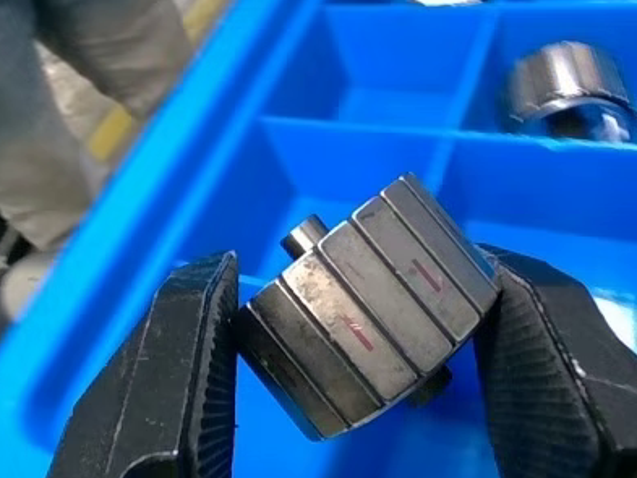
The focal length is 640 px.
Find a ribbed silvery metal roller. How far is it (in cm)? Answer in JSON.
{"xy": [354, 332], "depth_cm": 8.4}
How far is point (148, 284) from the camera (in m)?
0.145
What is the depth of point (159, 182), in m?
0.149
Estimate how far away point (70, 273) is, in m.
0.139
